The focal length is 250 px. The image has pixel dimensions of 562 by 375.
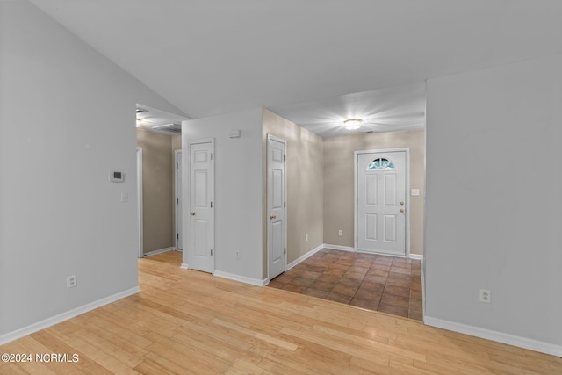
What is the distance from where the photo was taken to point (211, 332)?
2441 mm

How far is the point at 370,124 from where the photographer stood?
450cm

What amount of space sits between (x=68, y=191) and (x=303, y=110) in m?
3.08

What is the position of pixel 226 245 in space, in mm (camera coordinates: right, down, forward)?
(-844, 891, 3867)

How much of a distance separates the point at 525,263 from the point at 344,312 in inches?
69.1

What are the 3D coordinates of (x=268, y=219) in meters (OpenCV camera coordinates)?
(-0.19, 0.46, 3.69)

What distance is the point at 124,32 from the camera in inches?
106

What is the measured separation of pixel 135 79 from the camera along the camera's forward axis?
3396 millimetres

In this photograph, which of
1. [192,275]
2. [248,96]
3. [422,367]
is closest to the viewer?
[422,367]

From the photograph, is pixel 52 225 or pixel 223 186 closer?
pixel 52 225

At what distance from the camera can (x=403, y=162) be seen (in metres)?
5.10

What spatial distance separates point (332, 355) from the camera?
211 centimetres

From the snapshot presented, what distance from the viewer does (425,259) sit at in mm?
2816

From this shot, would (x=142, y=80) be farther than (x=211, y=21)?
Yes

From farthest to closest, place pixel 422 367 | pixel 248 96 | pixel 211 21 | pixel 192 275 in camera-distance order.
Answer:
1. pixel 192 275
2. pixel 248 96
3. pixel 211 21
4. pixel 422 367

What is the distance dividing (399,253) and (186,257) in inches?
162

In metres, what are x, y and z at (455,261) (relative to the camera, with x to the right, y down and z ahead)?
(1.76, 0.75, 2.54)

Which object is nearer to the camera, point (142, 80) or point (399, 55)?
point (399, 55)

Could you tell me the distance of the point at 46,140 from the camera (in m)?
2.58

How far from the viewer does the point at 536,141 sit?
2.25m

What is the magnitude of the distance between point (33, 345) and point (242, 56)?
11.2 ft

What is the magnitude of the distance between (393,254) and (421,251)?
0.50 metres

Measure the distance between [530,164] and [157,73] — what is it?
4.16 meters
